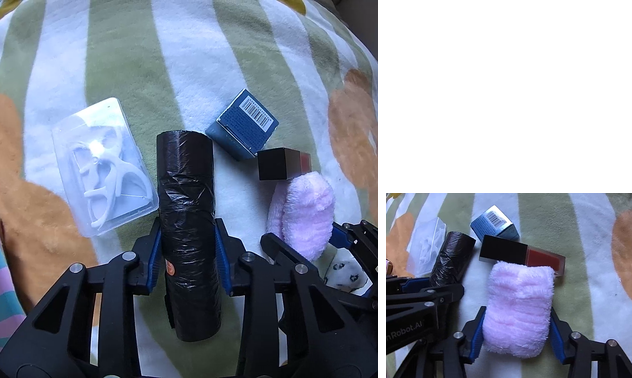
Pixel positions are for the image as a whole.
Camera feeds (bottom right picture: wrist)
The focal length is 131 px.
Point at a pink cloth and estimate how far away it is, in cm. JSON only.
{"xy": [519, 310], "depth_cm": 8.9}
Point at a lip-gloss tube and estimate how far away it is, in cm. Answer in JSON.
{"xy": [522, 256], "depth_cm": 11.3}
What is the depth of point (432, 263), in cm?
15.0
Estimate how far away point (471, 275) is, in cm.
14.1
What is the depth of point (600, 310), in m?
0.111
